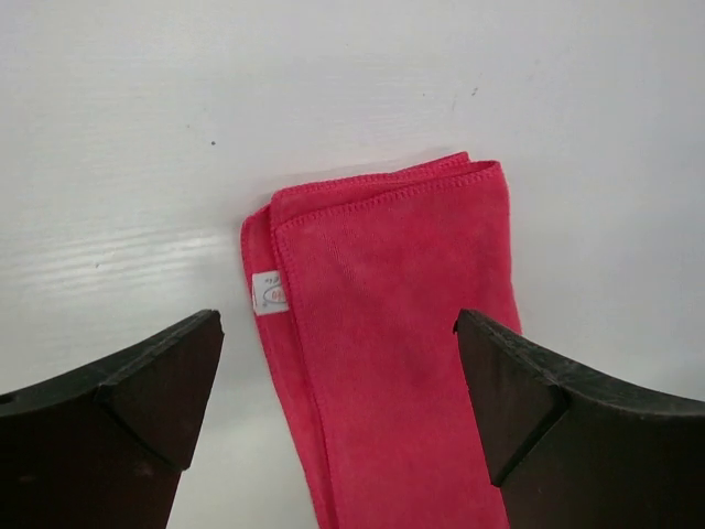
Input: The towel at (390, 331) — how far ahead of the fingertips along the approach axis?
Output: roughly 5.8 cm
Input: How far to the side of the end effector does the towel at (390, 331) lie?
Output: 2.8 cm to the right
